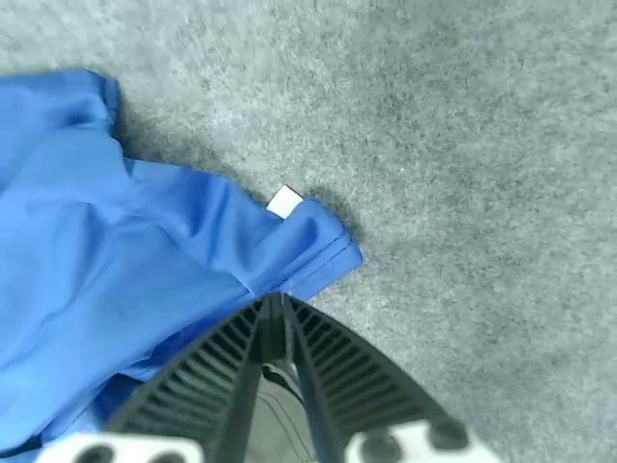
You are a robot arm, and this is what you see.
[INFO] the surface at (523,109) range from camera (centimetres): 22
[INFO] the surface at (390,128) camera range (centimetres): 23
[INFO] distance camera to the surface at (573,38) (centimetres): 22
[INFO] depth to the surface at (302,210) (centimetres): 22
